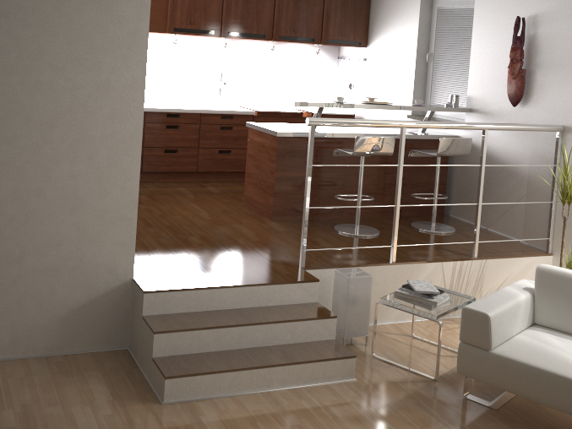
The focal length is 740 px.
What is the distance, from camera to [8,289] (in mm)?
4436

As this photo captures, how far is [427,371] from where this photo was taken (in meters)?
5.00

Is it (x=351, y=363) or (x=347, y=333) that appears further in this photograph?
(x=347, y=333)

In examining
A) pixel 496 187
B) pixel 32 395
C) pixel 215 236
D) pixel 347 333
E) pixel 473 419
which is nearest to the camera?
pixel 32 395

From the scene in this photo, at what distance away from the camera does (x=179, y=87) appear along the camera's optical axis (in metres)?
8.19

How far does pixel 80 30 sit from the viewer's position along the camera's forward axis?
13.9 ft

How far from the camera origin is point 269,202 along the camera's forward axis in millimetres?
6607

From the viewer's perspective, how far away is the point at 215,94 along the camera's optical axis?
8291 mm

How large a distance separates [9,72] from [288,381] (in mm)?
2419

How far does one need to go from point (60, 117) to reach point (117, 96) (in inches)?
14.4

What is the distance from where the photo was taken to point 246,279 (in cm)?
497

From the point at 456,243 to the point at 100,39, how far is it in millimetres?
3163

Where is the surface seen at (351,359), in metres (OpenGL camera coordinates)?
(0.38, -0.85, -4.72)

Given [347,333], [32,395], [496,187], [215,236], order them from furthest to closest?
[496,187], [215,236], [347,333], [32,395]

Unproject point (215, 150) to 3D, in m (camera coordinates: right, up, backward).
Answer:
(-0.76, 0.68, -8.02)

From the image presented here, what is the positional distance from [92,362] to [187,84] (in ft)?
14.5

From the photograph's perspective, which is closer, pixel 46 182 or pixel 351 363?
pixel 46 182

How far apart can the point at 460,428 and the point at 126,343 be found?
2.04 metres

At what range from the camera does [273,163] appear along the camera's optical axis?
21.4 feet

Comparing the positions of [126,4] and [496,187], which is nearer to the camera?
[126,4]

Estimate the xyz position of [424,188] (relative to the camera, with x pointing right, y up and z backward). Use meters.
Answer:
(1.32, 0.26, -7.24)

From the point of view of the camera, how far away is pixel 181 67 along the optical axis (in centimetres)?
827

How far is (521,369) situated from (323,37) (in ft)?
16.2
